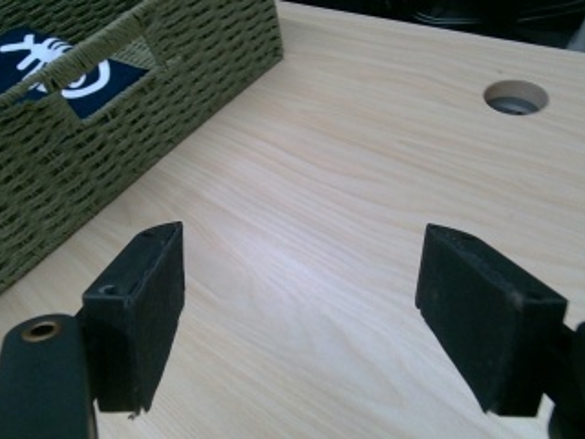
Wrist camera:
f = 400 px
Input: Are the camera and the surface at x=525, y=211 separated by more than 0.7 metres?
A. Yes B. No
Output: B.
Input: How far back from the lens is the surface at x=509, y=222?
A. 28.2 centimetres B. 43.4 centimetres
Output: A.
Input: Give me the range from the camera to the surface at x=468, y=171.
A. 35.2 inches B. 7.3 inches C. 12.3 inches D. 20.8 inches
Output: C.
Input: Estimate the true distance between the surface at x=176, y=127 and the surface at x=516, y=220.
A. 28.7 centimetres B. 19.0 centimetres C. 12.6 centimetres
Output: A.
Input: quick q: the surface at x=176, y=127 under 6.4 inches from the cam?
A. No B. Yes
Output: A.
